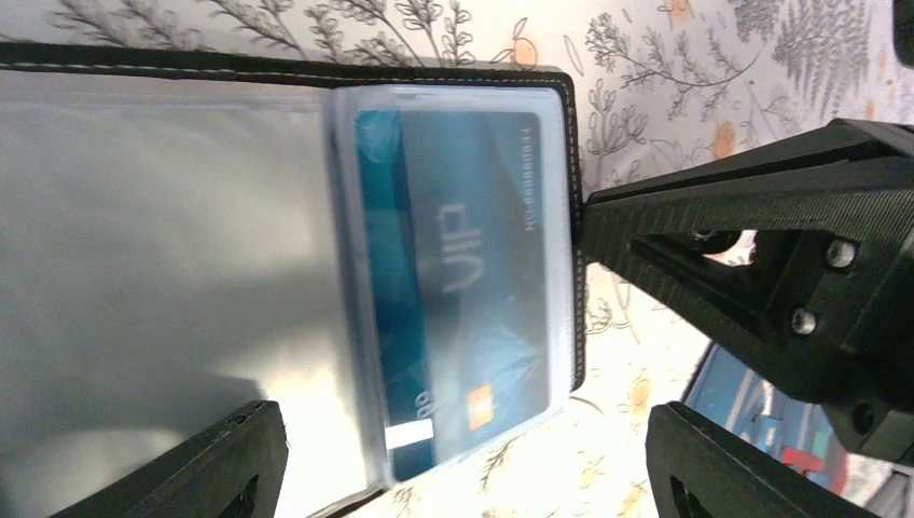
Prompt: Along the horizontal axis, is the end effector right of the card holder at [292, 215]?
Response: yes

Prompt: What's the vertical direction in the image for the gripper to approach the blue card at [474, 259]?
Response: up

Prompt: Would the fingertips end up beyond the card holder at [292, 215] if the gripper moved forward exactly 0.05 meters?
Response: yes

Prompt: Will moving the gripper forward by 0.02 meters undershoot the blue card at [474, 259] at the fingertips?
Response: yes

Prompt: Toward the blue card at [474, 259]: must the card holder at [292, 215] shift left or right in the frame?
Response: right

